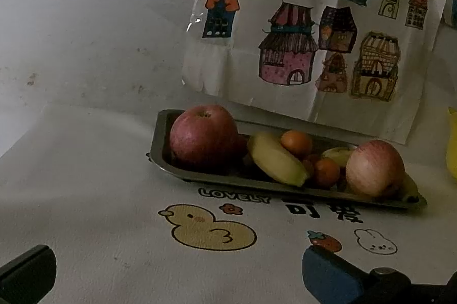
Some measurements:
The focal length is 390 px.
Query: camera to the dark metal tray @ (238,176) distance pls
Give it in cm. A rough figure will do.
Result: About 36 centimetres.
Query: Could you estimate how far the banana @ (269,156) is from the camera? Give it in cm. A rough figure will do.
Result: About 36 centimetres.
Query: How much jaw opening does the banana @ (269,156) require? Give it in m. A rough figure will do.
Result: About 0.03 metres.
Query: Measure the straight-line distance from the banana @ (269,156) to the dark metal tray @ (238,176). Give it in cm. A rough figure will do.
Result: About 4 centimetres.
